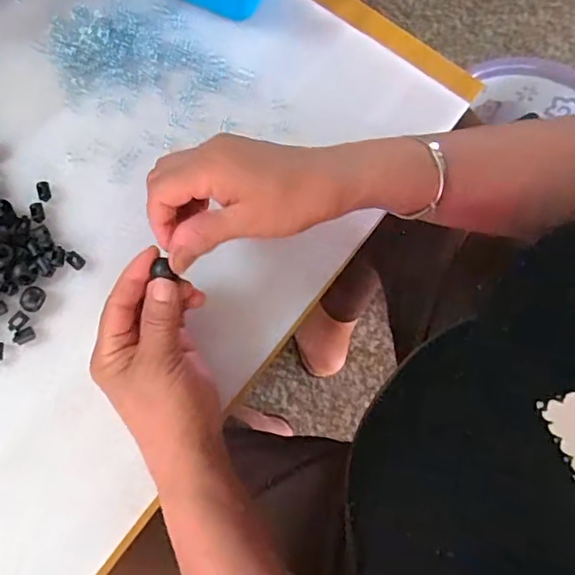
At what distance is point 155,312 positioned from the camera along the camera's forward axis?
1.042 ft

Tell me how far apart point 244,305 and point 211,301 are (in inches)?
0.97

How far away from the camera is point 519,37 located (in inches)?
46.26

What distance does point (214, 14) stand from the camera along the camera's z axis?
450 millimetres

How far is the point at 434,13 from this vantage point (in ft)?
3.789

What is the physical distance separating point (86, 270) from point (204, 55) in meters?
0.210

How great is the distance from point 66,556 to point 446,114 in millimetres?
435

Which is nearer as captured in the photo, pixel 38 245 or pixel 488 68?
pixel 38 245

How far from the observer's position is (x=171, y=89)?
423 mm

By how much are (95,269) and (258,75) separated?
21.2cm

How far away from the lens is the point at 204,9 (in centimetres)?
44.9

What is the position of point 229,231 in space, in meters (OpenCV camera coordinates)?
(-0.036, -0.034, 0.309)

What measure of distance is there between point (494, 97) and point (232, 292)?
0.600 metres

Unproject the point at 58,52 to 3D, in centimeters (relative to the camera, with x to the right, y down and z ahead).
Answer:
(-19.2, -19.6, 41.0)

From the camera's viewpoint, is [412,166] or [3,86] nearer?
[412,166]

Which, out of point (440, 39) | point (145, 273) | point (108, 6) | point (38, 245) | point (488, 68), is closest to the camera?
point (145, 273)

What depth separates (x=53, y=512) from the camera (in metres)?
0.336

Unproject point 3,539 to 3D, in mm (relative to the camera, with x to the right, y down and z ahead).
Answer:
(-177, 155, 324)

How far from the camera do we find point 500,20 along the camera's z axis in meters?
1.177

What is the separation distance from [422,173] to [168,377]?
0.197 meters

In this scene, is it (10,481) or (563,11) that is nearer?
(10,481)

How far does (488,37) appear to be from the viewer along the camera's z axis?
1.164 metres

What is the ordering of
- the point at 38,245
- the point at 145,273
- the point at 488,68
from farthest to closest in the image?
the point at 488,68 > the point at 38,245 > the point at 145,273
